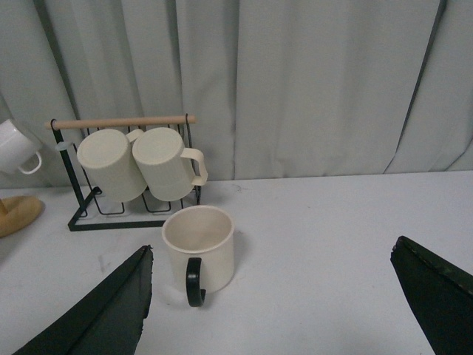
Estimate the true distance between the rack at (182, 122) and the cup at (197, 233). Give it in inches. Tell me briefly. About 7.1 inches apart.
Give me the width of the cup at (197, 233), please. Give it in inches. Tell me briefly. About 3.3 inches, judging by the image.
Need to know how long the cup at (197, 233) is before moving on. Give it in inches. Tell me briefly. About 4.7 inches.
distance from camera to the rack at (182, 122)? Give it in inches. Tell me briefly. The camera is 18.8 inches from the rack at (182, 122).
